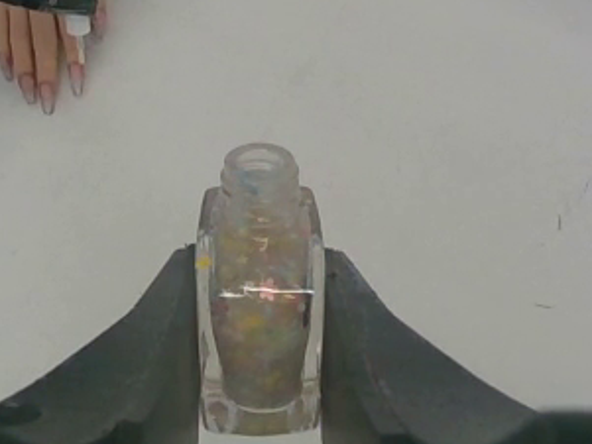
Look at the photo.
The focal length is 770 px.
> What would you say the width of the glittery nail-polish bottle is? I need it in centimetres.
roughly 1.9 cm
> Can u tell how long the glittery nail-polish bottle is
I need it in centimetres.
roughly 4.7 cm
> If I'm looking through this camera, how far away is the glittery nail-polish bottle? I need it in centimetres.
roughly 12.0 cm
